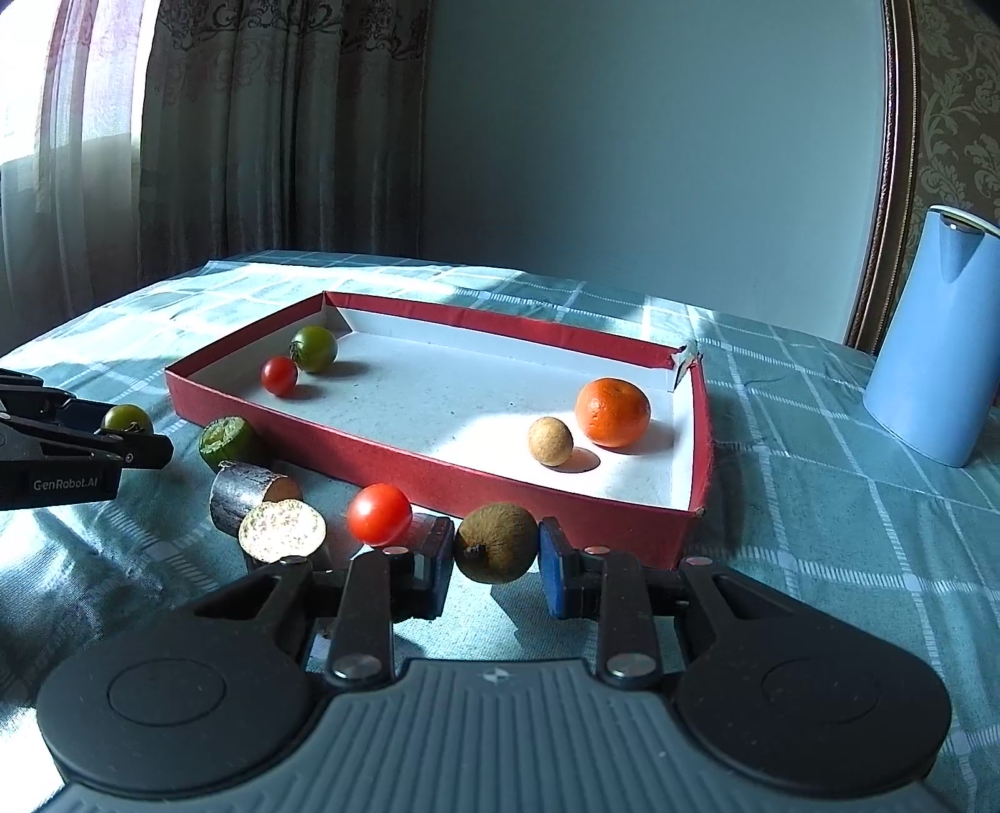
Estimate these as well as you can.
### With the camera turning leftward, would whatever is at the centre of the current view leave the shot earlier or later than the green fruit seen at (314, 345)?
earlier

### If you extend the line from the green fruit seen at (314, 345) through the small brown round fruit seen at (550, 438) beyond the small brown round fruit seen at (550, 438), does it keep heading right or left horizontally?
right

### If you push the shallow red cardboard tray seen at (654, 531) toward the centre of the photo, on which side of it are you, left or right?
right

